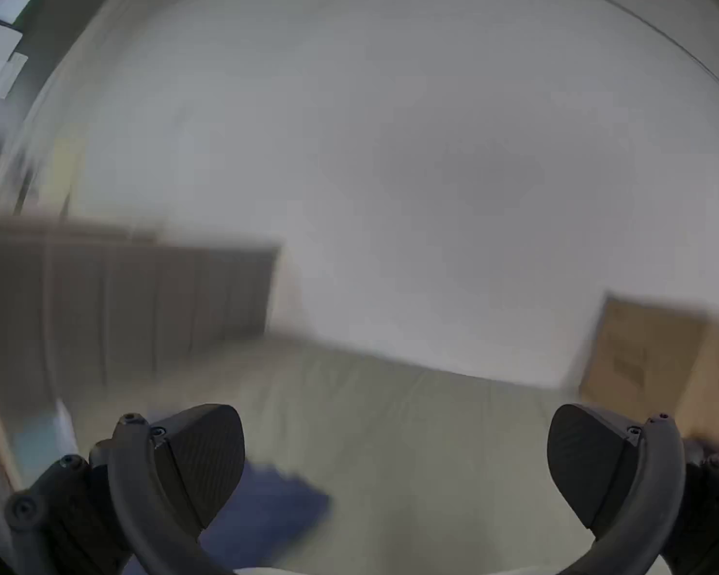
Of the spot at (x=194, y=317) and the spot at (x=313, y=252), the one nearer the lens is the spot at (x=194, y=317).
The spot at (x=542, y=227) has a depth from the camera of 953 mm.
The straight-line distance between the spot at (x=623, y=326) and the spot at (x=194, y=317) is 1536 mm.
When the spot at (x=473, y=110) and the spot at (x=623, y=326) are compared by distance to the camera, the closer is the spot at (x=623, y=326).
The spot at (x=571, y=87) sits 815 mm from the camera.
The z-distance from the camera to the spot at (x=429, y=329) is 1100 mm.
